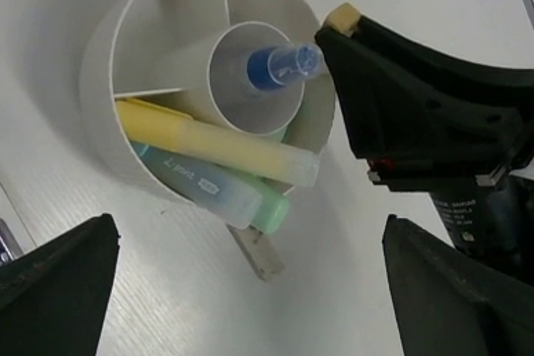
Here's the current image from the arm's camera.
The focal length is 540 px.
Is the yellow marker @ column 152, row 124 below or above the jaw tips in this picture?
In the picture, the yellow marker @ column 152, row 124 is above the jaw tips.
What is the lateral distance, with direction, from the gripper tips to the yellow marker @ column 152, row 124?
5.6 cm to the left, more or less.
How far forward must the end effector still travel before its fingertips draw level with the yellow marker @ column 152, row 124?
That'd be 11.9 cm.
